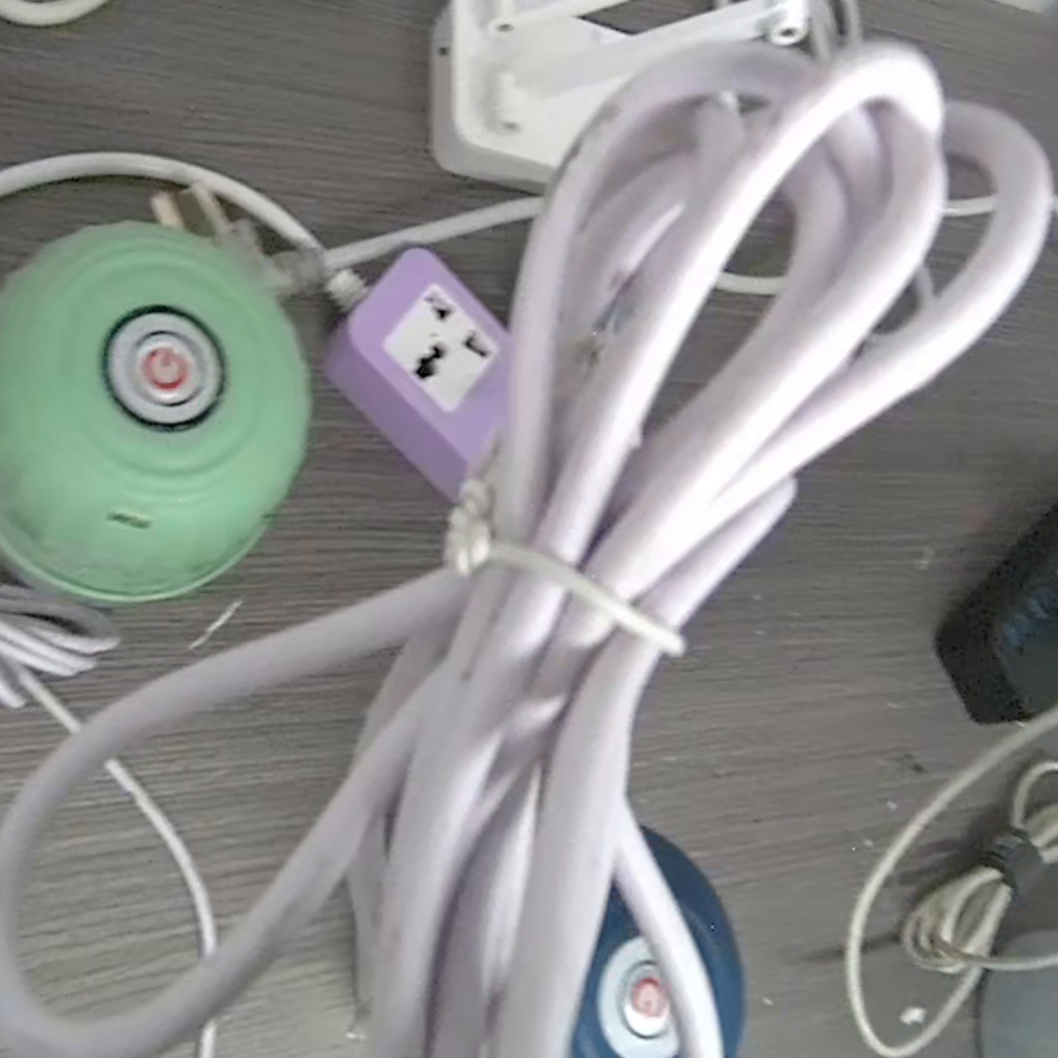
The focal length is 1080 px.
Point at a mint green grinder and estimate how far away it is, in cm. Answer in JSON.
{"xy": [130, 377], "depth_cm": 24.9}
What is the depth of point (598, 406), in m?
0.08
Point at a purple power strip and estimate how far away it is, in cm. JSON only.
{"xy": [419, 356], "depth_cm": 37.9}
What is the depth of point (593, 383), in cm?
8.5
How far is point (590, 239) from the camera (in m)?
0.09
